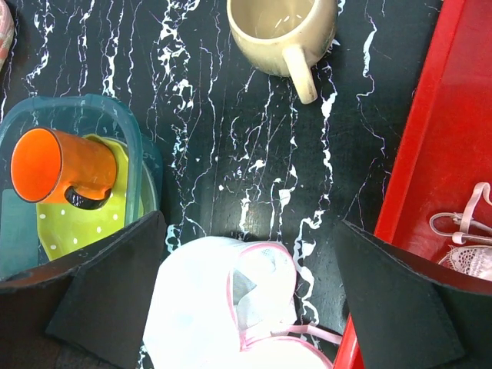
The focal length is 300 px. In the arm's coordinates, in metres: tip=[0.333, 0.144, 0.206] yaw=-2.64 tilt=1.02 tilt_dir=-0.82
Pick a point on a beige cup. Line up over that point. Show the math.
Beige cup: at (284, 36)
Spot straight below the gripper: (315, 221)
Gap right in the picture ≈ -0.003 m
Gap up in the picture ≈ 0.158 m
Picture right, in the arm's axes = (cos(yaw), sin(yaw)) = (cos(-2.64), sin(-2.64)) = (-0.877, -0.481)
Picture up, in the arm's axes = (-sin(yaw), cos(yaw)) = (0.481, -0.877)
Move = gap right · picture right + gap up · picture up = -0.003 · (-0.877, -0.481) + 0.158 · (0.481, -0.877) = (0.079, -0.137) m
Goal = tip + move = (0.333, 0.144) + (0.079, -0.137) = (0.412, 0.007) m
Distance to move = √(0.079² + (-0.137)²) = 0.158 m
Lined up to begin with (within 0.02 m)? 0.158 ≥ 0.02, so no
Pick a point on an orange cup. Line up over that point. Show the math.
Orange cup: at (58, 167)
Spot straight below the gripper: (315, 221)
Gap right in the picture ≈ -0.284 m
Gap up in the picture ≈ 0.067 m
Picture right, in the arm's axes = (cos(yaw), sin(yaw)) = (cos(-2.64), sin(-2.64)) = (-0.877, -0.481)
Picture up, in the arm's axes = (-sin(yaw), cos(yaw)) = (0.481, -0.877)
Move = gap right · picture right + gap up · picture up = -0.284 · (-0.877, -0.481) + 0.067 · (0.481, -0.877) = (0.281, 0.078) m
Goal = tip + move = (0.333, 0.144) + (0.281, 0.078) = (0.614, 0.222) m
Distance to move = √(0.281² + 0.078²) = 0.292 m
Lined up to begin with (within 0.02 m)? 0.292 ≥ 0.02, so no
